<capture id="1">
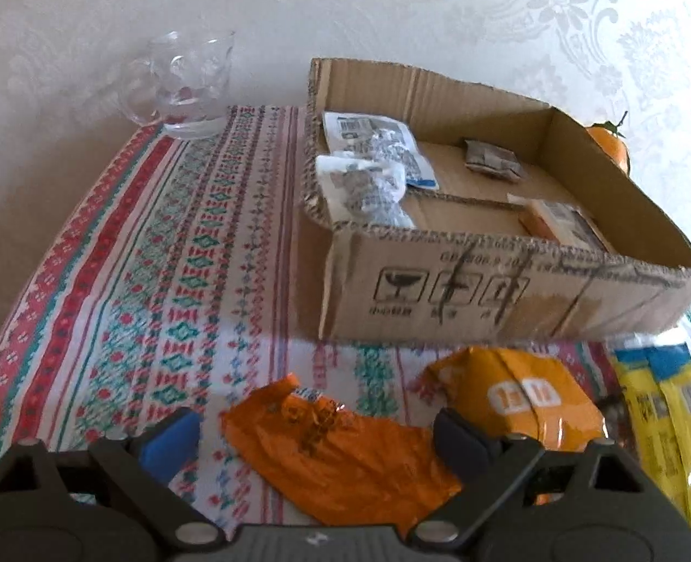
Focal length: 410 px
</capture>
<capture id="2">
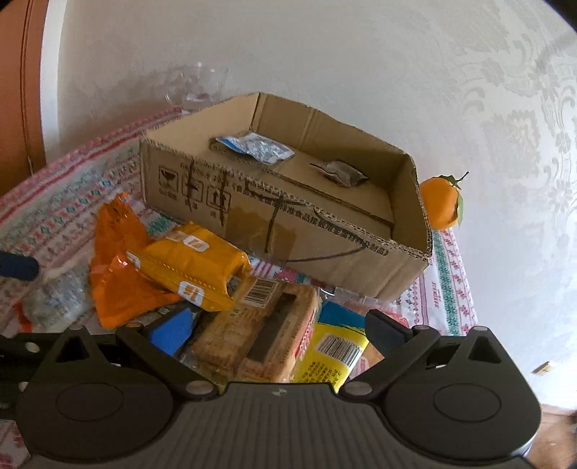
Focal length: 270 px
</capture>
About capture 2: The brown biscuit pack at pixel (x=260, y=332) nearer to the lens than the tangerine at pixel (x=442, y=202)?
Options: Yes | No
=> Yes
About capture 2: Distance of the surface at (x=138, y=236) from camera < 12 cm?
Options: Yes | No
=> No
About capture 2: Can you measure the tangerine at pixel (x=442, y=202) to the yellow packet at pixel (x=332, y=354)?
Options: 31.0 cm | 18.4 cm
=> 31.0 cm
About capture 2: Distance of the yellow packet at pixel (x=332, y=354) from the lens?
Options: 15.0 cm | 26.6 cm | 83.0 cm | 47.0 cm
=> 15.0 cm
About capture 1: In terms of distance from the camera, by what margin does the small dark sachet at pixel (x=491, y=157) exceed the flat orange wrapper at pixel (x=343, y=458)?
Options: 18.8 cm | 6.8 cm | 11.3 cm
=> 18.8 cm
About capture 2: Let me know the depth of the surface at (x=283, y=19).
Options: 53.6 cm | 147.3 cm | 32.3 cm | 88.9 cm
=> 32.3 cm
